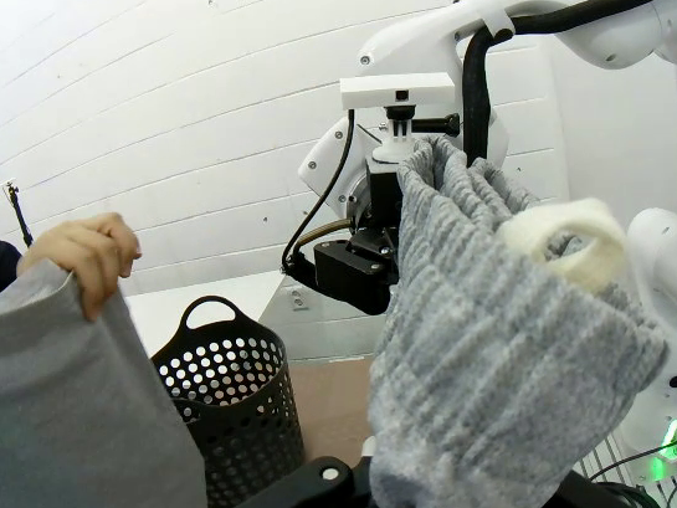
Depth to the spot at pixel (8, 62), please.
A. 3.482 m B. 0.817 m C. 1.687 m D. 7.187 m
C. 1.687 m
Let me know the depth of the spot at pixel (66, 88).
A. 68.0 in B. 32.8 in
A. 68.0 in
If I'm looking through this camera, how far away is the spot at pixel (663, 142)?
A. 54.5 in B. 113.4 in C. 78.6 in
A. 54.5 in
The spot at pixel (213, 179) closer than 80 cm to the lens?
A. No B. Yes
A. No
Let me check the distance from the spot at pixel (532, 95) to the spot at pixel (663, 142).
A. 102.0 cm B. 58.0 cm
B. 58.0 cm
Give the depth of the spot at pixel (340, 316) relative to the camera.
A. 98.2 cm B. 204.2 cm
B. 204.2 cm
